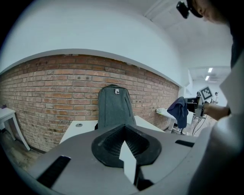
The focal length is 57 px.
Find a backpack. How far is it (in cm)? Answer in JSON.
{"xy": [114, 109], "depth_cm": 39.5}
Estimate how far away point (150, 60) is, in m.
0.606
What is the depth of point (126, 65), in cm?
64.1
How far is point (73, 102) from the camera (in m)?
0.460
